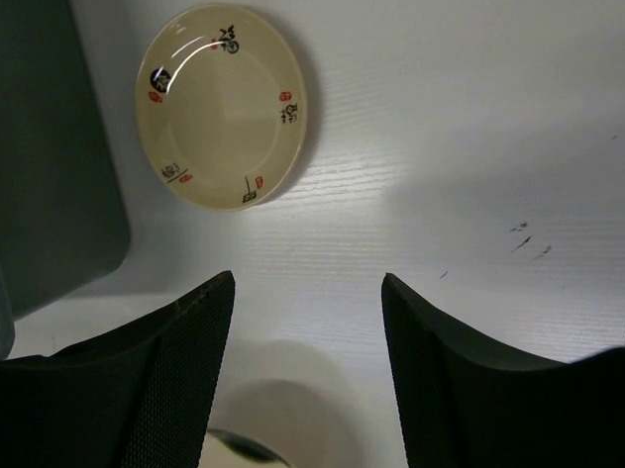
Could you estimate how far point (140, 343) is from the camera? Use millimetres.
=> 81 millimeters.
Could you estimate how far point (153, 32) is from the camera? Use millimetres.
=> 315 millimeters.
Could you estimate how far point (420, 106) is from the camera? Use millimetres.
=> 256 millimeters.
